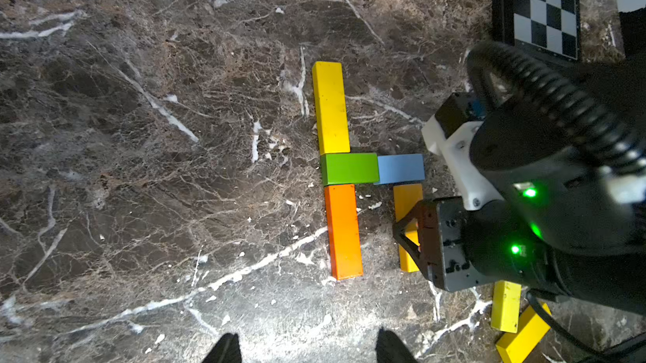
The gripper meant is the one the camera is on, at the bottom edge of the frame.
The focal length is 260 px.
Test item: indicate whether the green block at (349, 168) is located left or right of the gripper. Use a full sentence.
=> For alignment with the green block at (349, 168), the direction of travel is right.
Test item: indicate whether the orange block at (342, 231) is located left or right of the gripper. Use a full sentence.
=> For alignment with the orange block at (342, 231), the direction of travel is right.
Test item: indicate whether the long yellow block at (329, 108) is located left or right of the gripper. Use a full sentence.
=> For alignment with the long yellow block at (329, 108), the direction of travel is right.
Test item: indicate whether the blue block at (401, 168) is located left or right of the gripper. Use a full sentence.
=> For alignment with the blue block at (401, 168), the direction of travel is right.
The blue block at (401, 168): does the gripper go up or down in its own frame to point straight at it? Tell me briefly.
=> The gripper should go down.
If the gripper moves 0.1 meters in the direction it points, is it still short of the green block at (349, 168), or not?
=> Yes.
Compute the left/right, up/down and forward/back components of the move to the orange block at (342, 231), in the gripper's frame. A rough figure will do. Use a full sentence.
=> It's 0.04 meters to the right, 0.06 meters down and 0.16 meters forward in the gripper's frame.
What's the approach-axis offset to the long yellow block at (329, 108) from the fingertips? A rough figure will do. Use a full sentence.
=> The along-axis distance from the fingertips to the long yellow block at (329, 108) works out to 0.22 meters.
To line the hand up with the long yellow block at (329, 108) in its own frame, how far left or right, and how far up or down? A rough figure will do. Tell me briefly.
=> You'd move 0.03 meters to the right and 0.04 meters up.
